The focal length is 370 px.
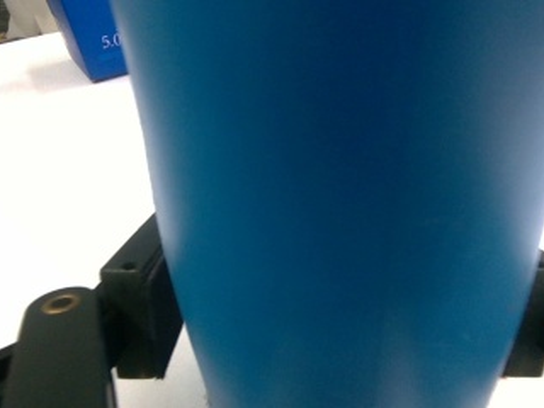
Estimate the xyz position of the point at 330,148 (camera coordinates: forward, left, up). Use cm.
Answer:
(3.9, -0.6, 0.6)

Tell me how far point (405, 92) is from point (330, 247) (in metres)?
0.019

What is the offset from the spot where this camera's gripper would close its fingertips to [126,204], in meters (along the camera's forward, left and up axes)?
(0.091, 0.091, 0.006)

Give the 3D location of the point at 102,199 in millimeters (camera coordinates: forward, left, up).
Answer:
(209, 94, 2)

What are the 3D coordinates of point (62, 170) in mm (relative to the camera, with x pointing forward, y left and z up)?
(236, 132, 21)

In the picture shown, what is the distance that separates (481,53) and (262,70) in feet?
0.069

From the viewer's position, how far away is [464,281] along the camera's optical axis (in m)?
0.048

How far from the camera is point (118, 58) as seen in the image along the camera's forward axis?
1.069 feet

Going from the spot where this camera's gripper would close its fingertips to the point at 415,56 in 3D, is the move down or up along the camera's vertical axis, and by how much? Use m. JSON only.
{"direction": "up", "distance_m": 0.020}

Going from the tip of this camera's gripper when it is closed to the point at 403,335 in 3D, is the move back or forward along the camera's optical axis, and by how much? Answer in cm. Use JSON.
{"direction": "back", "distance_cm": 6.3}

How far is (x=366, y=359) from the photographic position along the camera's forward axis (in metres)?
0.051

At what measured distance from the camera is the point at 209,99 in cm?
4.1

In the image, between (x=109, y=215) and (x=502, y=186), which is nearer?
(x=502, y=186)

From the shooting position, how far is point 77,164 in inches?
9.42

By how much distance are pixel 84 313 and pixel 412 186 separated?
0.180 ft

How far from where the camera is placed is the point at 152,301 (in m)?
0.068

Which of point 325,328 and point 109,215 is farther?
point 109,215

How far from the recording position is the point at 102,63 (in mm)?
322

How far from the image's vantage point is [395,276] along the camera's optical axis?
1.79 inches

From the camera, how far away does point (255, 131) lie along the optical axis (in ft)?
0.132

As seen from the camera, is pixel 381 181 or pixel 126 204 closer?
pixel 381 181

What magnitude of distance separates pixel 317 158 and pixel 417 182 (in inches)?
0.45

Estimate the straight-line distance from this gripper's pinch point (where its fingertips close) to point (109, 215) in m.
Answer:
0.130

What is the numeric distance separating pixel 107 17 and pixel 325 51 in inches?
13.19
